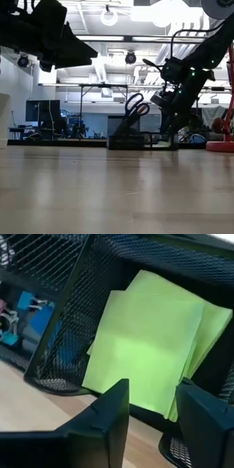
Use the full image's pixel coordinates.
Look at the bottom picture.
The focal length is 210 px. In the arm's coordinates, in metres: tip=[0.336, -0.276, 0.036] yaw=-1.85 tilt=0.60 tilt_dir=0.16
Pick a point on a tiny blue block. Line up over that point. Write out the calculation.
Tiny blue block: at (25, 300)
Where the gripper would land: (166, 388)
Offset right in the image ≈ -0.118 m
Offset up in the image ≈ 0.074 m
Image right, in the arm's axes = (cos(yaw), sin(yaw)) = (cos(-1.85), sin(-1.85)) = (-0.276, -0.961)
Image up, in the arm's axes = (-sin(yaw), cos(yaw)) = (0.961, -0.276)
Move = offset right · image right + offset up · image up = -0.118 · (-0.276, -0.961) + 0.074 · (0.961, -0.276) = (0.104, 0.093) m
Goal = tip + move = (0.336, -0.276) + (0.104, 0.093) = (0.440, -0.183) m
Length of the move = √(0.104² + 0.093²) = 0.140 m
Lined up before moving (within 0.02 m)? 0.140 ≥ 0.02, so no
